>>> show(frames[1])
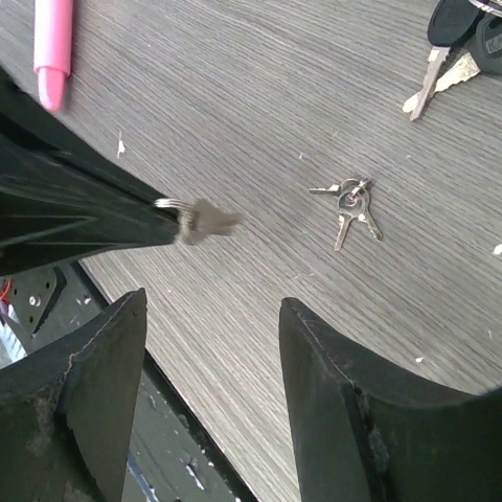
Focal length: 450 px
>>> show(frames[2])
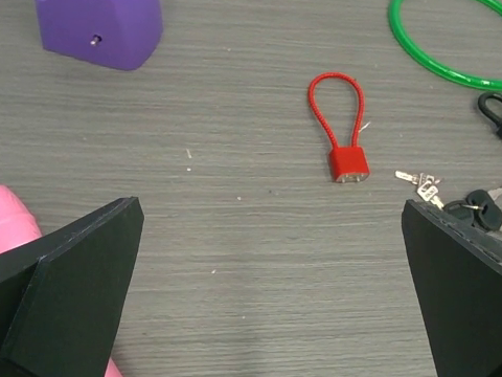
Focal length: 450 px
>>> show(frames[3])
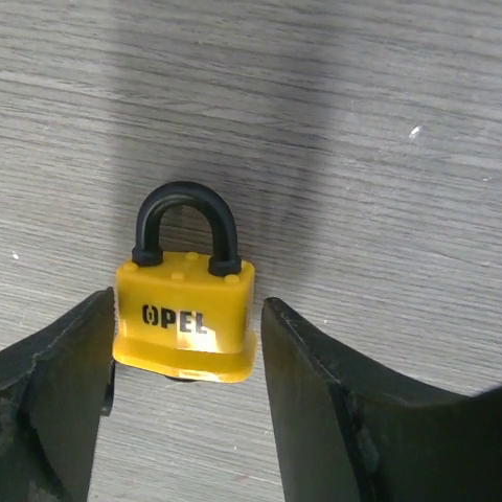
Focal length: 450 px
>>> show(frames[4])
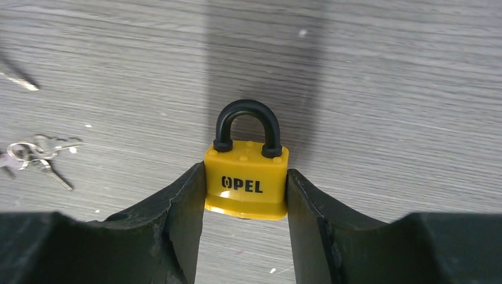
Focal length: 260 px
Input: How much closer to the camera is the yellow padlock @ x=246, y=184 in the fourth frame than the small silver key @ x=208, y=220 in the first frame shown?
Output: 6.7 centimeters
